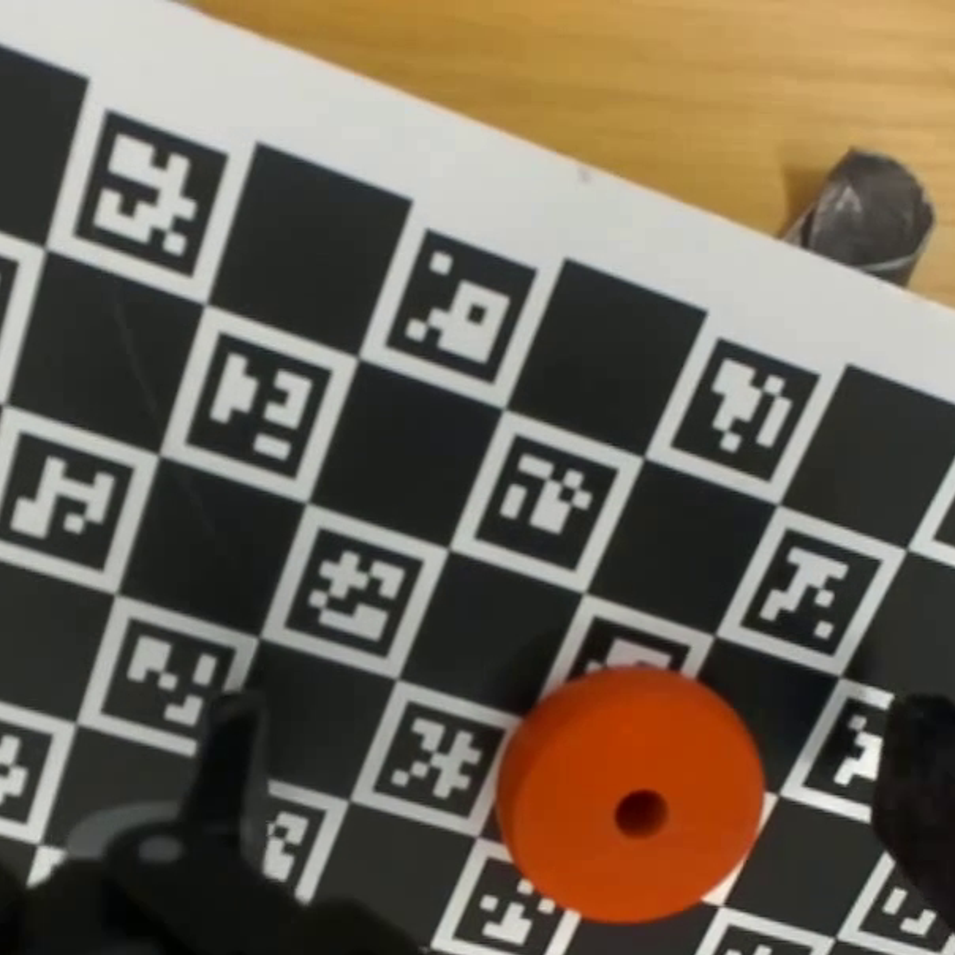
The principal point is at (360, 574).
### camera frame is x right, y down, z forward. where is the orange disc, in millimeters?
(31, 28, 156)

